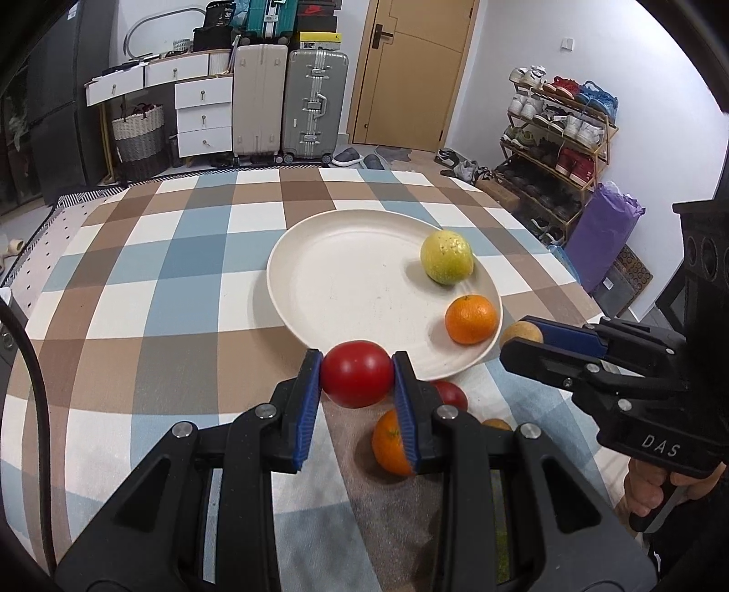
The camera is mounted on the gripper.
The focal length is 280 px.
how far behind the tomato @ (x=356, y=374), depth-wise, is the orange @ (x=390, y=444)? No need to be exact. 22 millimeters
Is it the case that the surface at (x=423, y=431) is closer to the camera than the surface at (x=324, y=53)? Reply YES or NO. YES
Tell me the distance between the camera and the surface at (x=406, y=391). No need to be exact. 93 millimeters
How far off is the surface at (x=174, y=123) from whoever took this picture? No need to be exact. 1354 millimeters
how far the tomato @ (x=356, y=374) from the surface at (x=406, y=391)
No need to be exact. 21 millimeters
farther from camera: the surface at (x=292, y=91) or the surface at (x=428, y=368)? the surface at (x=292, y=91)
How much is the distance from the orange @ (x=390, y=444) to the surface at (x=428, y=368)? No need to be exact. 76 millimeters
